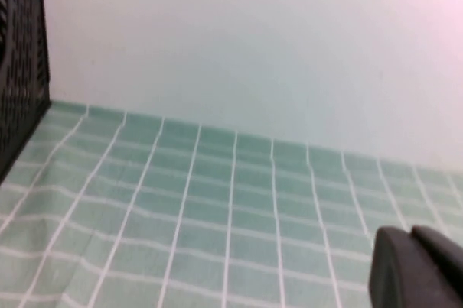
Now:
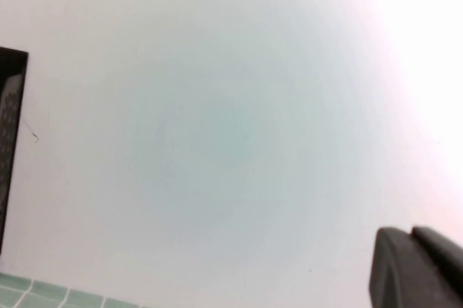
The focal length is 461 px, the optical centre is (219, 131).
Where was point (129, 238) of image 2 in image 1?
[180, 57]
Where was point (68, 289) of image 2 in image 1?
[125, 113]
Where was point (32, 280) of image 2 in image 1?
[87, 106]
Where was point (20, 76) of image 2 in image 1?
out of view
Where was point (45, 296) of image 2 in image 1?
[102, 120]
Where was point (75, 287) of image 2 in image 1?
[131, 112]
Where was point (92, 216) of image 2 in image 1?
[138, 34]
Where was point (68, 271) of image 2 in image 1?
[121, 96]
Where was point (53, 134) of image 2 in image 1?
out of view
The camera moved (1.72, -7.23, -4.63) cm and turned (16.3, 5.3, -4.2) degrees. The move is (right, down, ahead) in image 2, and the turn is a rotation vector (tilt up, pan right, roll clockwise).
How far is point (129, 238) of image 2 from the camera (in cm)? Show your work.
Same point in image 1: (180, 57)
Lens distortion: small
Without the rotation = (180, 57) rotated by (-16.3, -5.3, 4.2) degrees = (137, 185)
Parallax in y = 185 - 238 = -53 px
Pixels from centre = 185 - 131 = 54 px
Depth = (focal length * move down - pixels from centre * move ahead) / parallax = (461 * (-7.23) - 54 * (-4.63)) / (-53) = (-3333.03 - (-250.02)) / (-53) = -3083.01 / (-53) = 58.2 cm
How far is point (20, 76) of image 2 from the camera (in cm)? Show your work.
Same point in image 1: out of view, so can't triangulate
Depth: about 52.0 cm
